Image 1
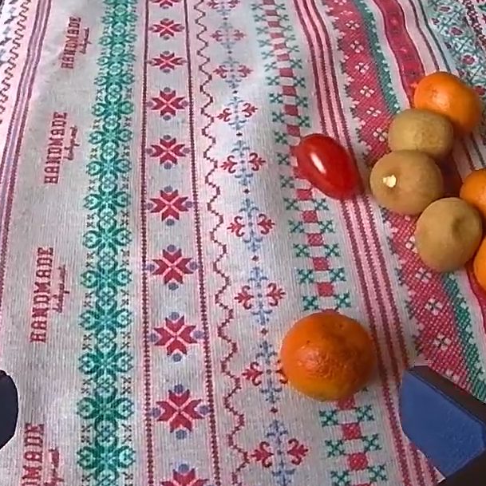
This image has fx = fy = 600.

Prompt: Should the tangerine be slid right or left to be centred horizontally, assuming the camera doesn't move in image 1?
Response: left

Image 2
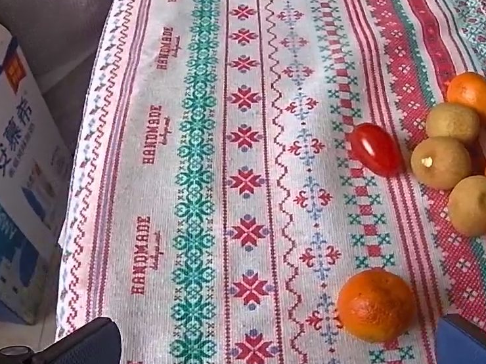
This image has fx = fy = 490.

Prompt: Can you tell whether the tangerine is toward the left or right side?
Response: right

